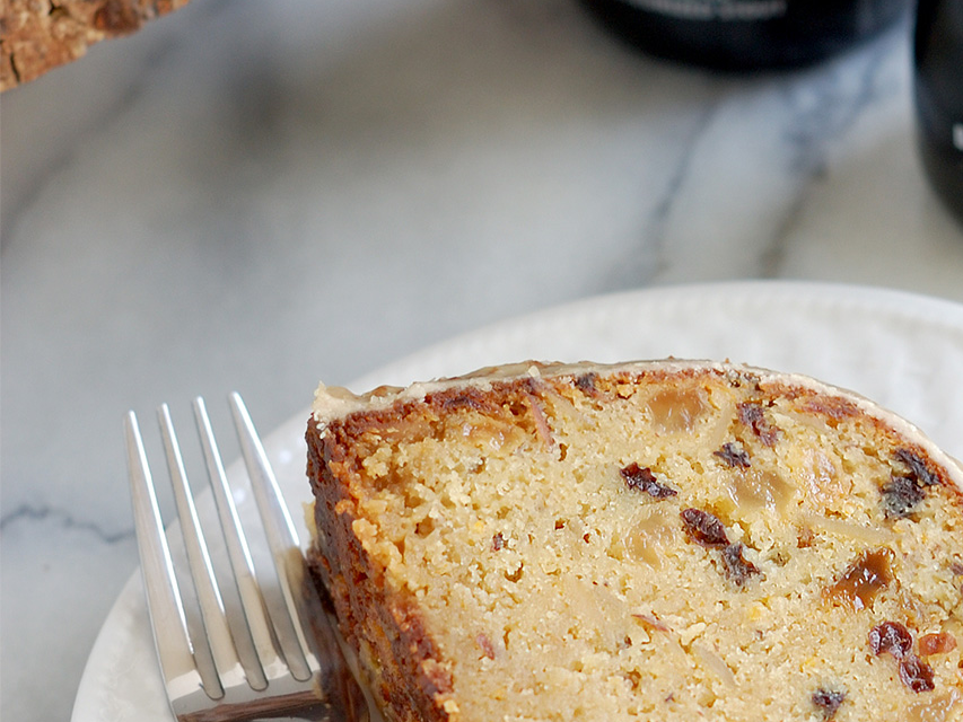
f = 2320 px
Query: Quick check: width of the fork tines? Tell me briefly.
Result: To grasp the fork tines, the gripper must open about 23 millimeters.
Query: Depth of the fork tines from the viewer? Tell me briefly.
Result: Along the camera's viewing axis, the fork tines is 338 millimeters out.
